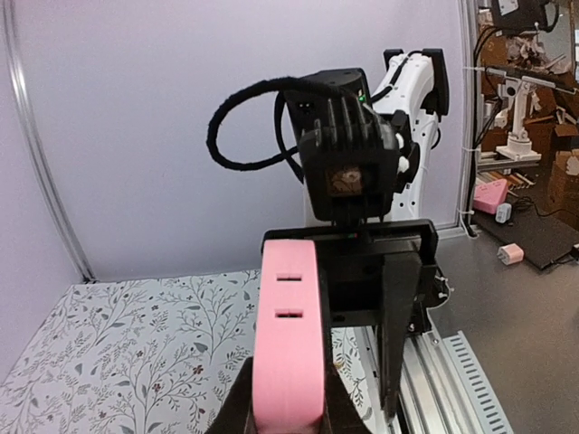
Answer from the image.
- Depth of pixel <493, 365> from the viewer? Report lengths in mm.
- About 346mm
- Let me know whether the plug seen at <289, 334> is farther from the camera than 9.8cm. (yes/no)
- No
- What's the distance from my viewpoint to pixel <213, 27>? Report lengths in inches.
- About 20.4in
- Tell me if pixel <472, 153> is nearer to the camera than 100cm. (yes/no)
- Yes
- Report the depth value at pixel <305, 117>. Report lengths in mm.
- About 192mm
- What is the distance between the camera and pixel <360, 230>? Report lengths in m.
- About 0.169m
